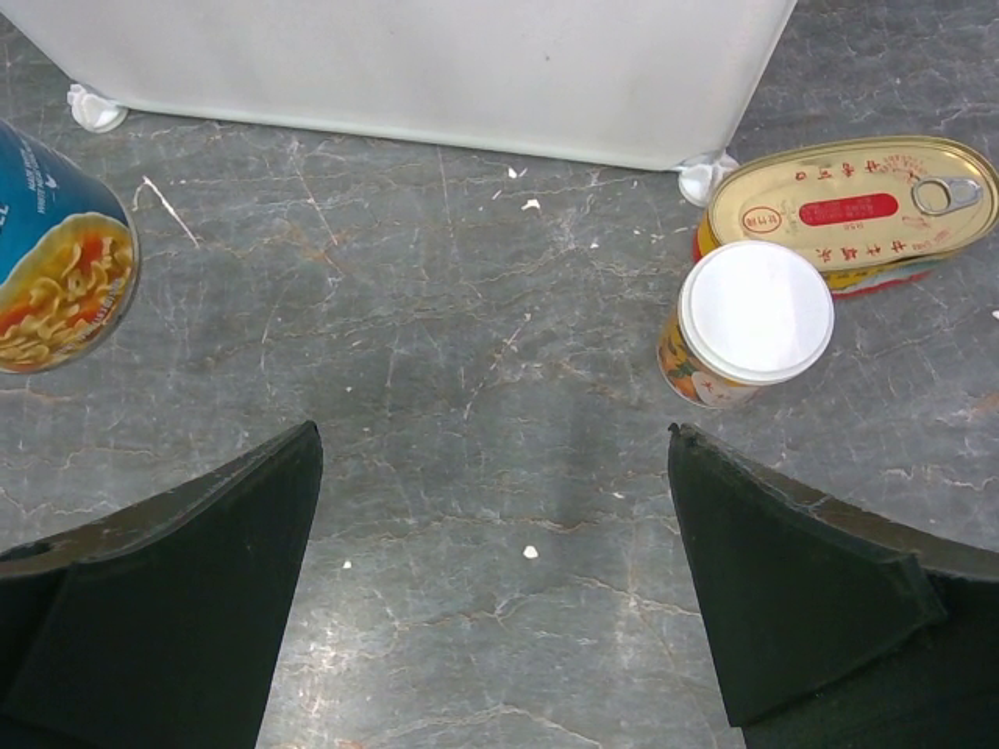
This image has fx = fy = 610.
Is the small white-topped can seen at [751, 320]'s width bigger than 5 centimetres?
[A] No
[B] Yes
B

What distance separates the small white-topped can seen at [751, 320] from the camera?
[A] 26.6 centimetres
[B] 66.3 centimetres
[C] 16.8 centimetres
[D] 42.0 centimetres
A

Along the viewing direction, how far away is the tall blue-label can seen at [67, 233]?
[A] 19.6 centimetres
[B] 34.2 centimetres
A

